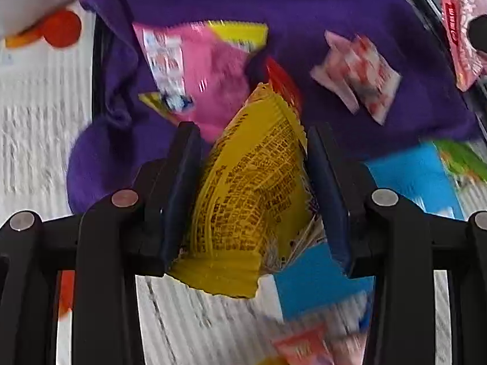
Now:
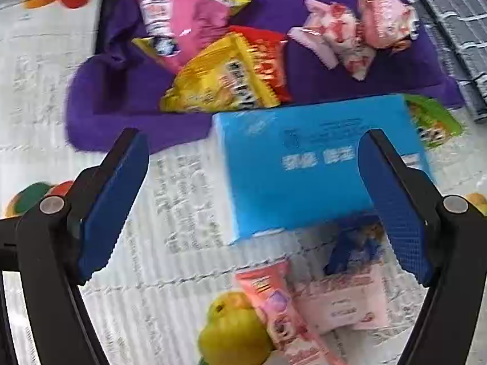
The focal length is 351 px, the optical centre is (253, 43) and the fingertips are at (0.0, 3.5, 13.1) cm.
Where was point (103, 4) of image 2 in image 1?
[96, 43]
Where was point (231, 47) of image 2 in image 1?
[267, 104]
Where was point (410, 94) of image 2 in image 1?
[439, 140]
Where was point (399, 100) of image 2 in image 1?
[431, 149]
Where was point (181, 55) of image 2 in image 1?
[198, 113]
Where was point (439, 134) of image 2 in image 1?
[470, 180]
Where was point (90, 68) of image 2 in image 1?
[93, 132]
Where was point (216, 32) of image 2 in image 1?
[236, 84]
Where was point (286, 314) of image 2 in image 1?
out of view
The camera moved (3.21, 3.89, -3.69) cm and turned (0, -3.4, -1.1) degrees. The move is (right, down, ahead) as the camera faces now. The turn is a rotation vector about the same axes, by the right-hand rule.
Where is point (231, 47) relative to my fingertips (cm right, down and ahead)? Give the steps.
Same point in image 1: (267, 104)
Lens distortion: small
Corrected for the turn = (267, 104) rotated by (0, 3.4, 1.1) degrees = (287, 105)
Parallax in y = 105 − 47 = 58 px
Pixels from centre = 105 − 43 = 62 px
Depth = (focal length × move down − pixels from centre × move ahead) / parallax = (351 × 3.89 − 62 × (-3.69)) / 58 = (1365.39 − (-228.78)) / 58 = 1594.17 / 58 = 27.5 cm
Right of the camera = (x − centre x) × depth / focal length = (231 − 253) × 27.5 / 351 = -1.7 cm
Down from the camera = (y − centre y) × depth / focal length = (47 − 43) × 27.5 / 351 = 0.3 cm
From the fingertips = (right, down, depth) − fingertips = (-1.7, 0.3, 27.5) − (0.0, 3.5, 13.1) = (-1.7, -3.2, 14.4) cm
Is that point where the fingertips would close? no
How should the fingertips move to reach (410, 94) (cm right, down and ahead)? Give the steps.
Same point in image 1: (439, 140)
Lens distortion: too large to triangulate
Depth by eye ≈ 28.1 cm
Right of the camera ≈ 13.6 cm
Down from the camera ≈ 4.5 cm
From the fingertips = (right, down, depth) − fingertips = (13.6, 4.5, 28.1) − (0.0, 3.5, 13.1) = (13.6, 1.0, 15.0) cm
Is that point where the fingertips would close? no
